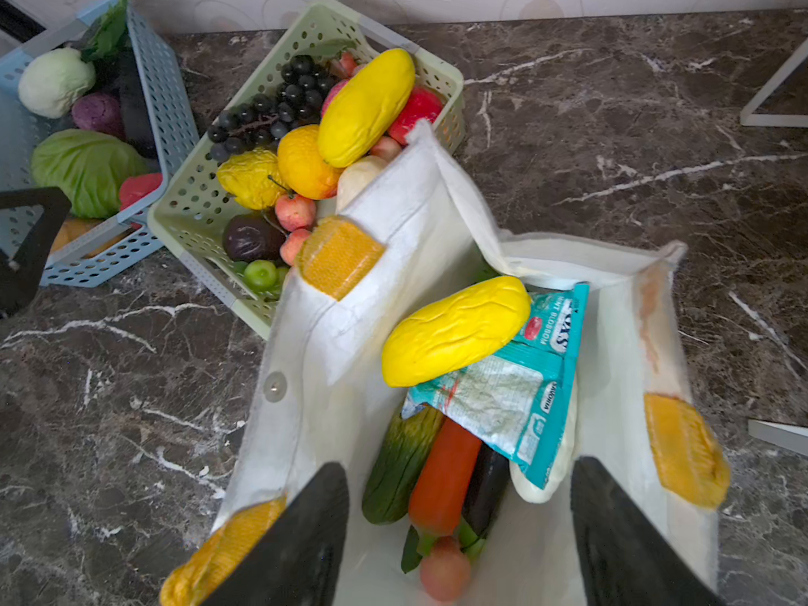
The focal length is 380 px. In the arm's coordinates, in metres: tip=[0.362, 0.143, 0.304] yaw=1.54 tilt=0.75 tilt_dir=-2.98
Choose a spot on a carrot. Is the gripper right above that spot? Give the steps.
Carrot: at (436, 501)
Going straight down, the gripper lands at: (502, 412)
Offset right in the image ≈ -0.056 m
Offset up in the image ≈ -0.065 m
Image right, in the arm's axes = (cos(yaw), sin(yaw)) = (cos(1.54), sin(1.54)) = (0.031, 1.000)
Image up, in the arm's axes = (-sin(yaw), cos(yaw)) = (-1.000, 0.031)
Move = offset right * image right + offset up * image up = -0.056 * (0.031, 1.000) + (-0.065) * (-1.000, 0.031) = (0.063, -0.058) m
Target = tip + move = (0.362, 0.143) + (0.063, -0.058) = (0.425, 0.085) m
Length of the move = sqrt(0.063^2 + (-0.058)^2) = 0.086 m
Lined up (within 0.02 m)? 0.086 >= 0.02, so no
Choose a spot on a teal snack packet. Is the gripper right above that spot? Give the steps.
Teal snack packet: at (504, 397)
Going straight down, the gripper lands at: (502, 412)
Offset right in the image ≈ 0.001 m
Offset up in the image ≈ 0.009 m
Image right, in the arm's axes = (cos(yaw), sin(yaw)) = (cos(1.54), sin(1.54)) = (0.031, 1.000)
Image up, in the arm's axes = (-sin(yaw), cos(yaw)) = (-1.000, 0.031)
Move = offset right * image right + offset up * image up = 0.001 * (0.031, 1.000) + 0.009 * (-1.000, 0.031) = (-0.009, 0.001) m
Target = tip + move = (0.362, 0.143) + (-0.009, 0.001) = (0.353, 0.144) m
Length of the move = sqrt((-0.009)^2 + 0.001^2) = 0.009 m
Lined up (within 0.02 m)? 0.009 < 0.02, so yes
